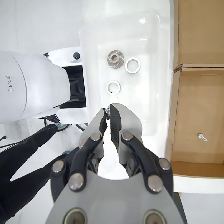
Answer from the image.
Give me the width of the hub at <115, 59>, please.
2.2 inches

